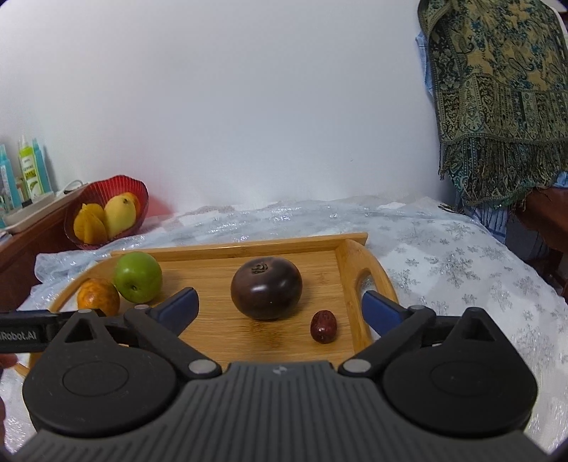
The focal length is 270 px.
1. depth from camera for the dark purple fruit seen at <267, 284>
224 mm
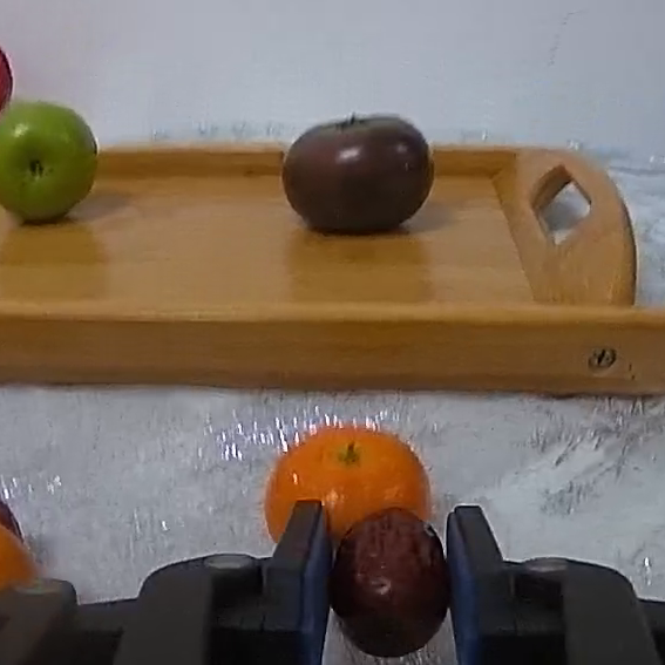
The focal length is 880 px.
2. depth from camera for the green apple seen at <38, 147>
385 mm
